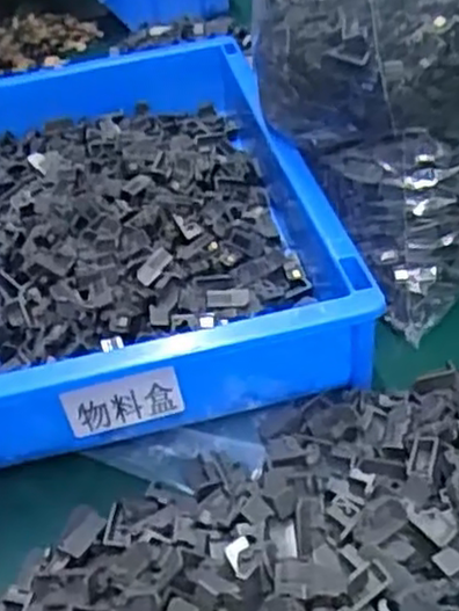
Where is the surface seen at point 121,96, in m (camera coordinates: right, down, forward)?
(-0.079, -0.153, 0.563)

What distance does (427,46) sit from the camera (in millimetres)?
349

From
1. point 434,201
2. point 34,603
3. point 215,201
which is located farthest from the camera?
point 215,201

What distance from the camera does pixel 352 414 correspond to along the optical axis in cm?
34.8

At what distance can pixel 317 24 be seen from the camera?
15.09 inches

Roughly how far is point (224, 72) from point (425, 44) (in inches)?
8.34

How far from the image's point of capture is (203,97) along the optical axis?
0.553 metres

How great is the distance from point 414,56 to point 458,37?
2.1 cm

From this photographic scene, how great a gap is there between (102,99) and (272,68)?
0.211 meters

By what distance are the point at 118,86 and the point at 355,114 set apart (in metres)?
0.241

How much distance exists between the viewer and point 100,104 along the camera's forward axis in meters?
0.566

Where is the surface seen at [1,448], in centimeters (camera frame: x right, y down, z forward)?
(-10.0, 6.2, 34.8)

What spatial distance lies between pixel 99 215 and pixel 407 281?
17.7 cm

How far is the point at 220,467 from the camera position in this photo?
34.8 centimetres

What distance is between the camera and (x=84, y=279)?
408mm

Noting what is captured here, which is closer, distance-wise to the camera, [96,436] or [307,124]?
[96,436]

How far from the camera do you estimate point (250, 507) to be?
0.311 meters

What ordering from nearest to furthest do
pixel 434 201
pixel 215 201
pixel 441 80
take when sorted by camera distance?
pixel 441 80 → pixel 434 201 → pixel 215 201

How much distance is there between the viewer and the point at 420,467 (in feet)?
1.073

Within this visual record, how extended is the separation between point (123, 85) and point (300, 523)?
0.362 metres

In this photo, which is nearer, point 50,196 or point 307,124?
point 307,124

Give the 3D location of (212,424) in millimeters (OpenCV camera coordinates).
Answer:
(-8, 55, 372)
